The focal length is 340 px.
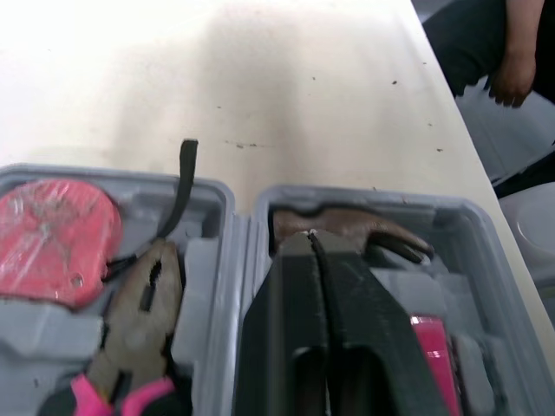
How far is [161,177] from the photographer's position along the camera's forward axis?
0.168m

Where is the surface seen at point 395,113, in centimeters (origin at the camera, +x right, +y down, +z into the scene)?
(8.0, -6.9, 23.8)

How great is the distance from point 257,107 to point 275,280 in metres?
0.182

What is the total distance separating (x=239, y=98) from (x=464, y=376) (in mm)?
200

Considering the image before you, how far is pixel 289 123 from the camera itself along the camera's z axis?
223mm

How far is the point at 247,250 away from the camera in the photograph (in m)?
0.150

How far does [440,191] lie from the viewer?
203mm

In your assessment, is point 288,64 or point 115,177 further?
point 288,64

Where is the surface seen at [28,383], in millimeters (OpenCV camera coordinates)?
(-92, 62, 121)

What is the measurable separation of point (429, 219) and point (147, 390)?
5.78 inches

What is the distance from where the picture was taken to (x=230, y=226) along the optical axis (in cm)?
15.5

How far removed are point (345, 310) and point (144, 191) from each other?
13.3cm

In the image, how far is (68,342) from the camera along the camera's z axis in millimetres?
126

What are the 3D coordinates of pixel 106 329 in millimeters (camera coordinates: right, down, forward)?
(-67, 45, 129)

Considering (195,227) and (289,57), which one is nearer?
(195,227)

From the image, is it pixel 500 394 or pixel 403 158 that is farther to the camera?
pixel 403 158

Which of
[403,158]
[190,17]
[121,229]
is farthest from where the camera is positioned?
[190,17]

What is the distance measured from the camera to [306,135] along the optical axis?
219mm

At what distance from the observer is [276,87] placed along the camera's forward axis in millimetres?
242

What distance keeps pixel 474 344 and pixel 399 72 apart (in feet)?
0.682

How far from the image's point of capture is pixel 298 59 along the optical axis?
262 millimetres

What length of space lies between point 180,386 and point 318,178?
128mm

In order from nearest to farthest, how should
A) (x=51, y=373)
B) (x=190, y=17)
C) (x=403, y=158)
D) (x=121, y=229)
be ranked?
(x=51, y=373) < (x=121, y=229) < (x=403, y=158) < (x=190, y=17)
